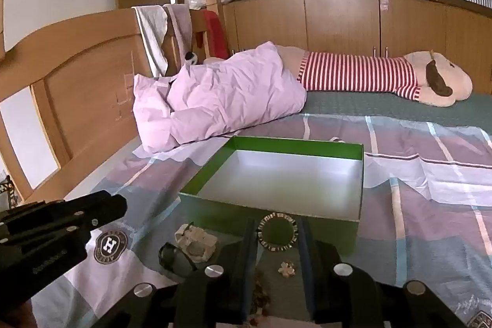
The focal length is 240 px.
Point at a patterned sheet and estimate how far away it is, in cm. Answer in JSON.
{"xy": [460, 213], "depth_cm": 33.5}
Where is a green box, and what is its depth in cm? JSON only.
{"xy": [255, 176], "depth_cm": 49.7}
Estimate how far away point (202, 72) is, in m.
0.704
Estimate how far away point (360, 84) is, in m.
0.946
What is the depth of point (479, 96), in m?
0.901
